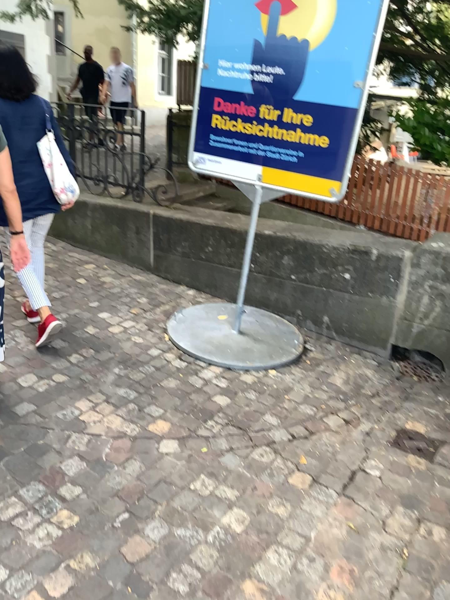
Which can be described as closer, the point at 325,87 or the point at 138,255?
the point at 325,87

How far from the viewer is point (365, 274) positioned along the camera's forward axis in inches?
134

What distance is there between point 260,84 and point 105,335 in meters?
1.80

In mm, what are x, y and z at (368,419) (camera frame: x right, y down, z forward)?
(759, 666, 2635)

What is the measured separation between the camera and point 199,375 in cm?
289

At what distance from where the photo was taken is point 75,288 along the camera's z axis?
382 centimetres

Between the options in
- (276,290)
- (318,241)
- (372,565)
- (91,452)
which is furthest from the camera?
(276,290)

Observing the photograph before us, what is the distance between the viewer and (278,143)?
2953mm

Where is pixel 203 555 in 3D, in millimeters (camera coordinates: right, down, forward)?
(-70, 904, 1723)

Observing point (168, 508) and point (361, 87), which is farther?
point (361, 87)

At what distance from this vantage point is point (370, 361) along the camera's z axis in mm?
3342

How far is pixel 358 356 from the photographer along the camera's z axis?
339 cm

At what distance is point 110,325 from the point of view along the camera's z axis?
3.32 metres

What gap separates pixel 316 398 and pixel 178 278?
1818 millimetres

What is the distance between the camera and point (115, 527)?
1801 mm

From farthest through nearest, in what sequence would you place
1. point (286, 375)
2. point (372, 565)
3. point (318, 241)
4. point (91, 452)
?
point (318, 241)
point (286, 375)
point (91, 452)
point (372, 565)

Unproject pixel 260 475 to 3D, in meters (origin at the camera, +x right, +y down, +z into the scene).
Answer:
(0.15, 0.78, 2.14)

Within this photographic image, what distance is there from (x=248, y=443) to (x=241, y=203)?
91.1 inches

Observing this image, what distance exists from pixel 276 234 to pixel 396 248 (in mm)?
859

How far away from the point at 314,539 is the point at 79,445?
3.51 feet

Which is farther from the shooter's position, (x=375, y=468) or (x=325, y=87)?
(x=325, y=87)

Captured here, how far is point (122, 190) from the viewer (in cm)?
454

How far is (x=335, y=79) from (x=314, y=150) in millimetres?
380
